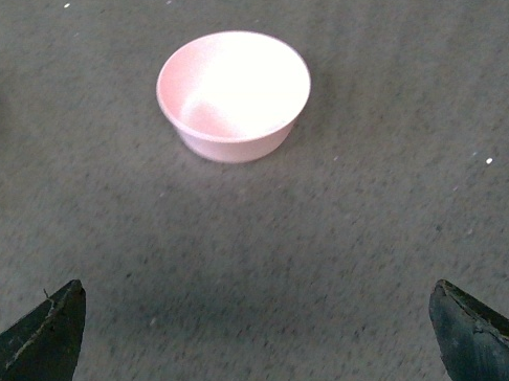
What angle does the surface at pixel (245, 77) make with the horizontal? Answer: 63 deg
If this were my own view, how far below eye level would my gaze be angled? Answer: 55 deg
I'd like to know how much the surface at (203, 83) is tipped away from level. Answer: 59 deg
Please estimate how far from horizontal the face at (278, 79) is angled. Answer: 66 deg
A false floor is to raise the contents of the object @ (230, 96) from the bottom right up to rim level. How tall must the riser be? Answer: 1.9 in
